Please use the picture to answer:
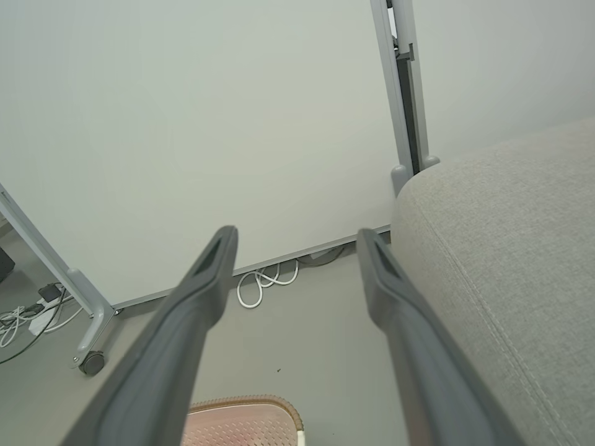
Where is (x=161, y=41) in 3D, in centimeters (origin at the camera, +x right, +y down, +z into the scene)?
(-26.9, -36.0, 58.4)

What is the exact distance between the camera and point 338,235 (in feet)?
2.741

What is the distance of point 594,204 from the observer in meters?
0.264

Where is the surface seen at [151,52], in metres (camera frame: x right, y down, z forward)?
(-0.294, -0.342, 0.594)

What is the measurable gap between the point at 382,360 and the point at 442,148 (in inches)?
19.92

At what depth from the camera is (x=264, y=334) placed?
0.744m

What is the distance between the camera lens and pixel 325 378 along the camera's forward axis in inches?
23.56

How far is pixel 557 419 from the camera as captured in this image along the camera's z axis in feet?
0.569

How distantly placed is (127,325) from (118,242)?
0.310m

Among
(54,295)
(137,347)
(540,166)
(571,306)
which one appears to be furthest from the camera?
(54,295)

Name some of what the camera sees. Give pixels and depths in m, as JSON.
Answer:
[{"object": "basket", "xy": [243, 405], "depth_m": 0.446}, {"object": "seat", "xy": [556, 260], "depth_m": 0.238}]

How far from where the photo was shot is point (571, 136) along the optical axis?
0.377 metres

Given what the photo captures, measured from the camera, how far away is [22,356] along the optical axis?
99.0cm

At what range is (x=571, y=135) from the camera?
0.377m

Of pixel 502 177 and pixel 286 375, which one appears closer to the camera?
pixel 502 177

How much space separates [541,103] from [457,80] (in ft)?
0.727

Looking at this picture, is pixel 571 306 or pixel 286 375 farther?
pixel 286 375

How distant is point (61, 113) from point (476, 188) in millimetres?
812
